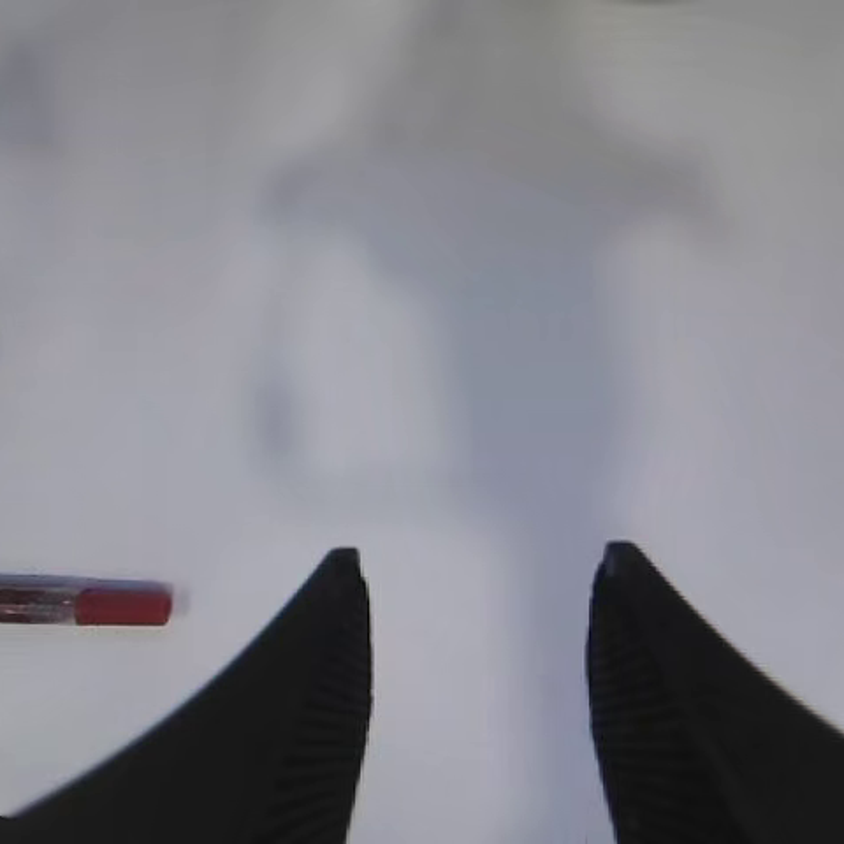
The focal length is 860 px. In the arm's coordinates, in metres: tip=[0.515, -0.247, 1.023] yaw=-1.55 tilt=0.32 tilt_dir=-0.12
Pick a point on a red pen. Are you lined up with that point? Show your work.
Red pen: at (41, 603)
Where the gripper would land: (436, 392)
Gap right in the image ≈ -0.151 m
Gap up in the image ≈ -0.079 m
Image right, in the arm's axes = (cos(yaw), sin(yaw)) = (cos(-1.55), sin(-1.55)) = (0.021, -1.000)
Image up, in the arm's axes = (-sin(yaw), cos(yaw)) = (1.000, 0.021)
Move = gap right × image right + gap up × image up = -0.151 × (0.021, -1.000) + (-0.079) × (1.000, 0.021) = (-0.082, 0.149) m
Target = tip + move = (0.515, -0.247) + (-0.082, 0.149) = (0.433, -0.098) m
Distance to move = √((-0.082)² + 0.149²) = 0.170 m
Lined up (within 0.02 m)? 0.170 ≥ 0.02, so no
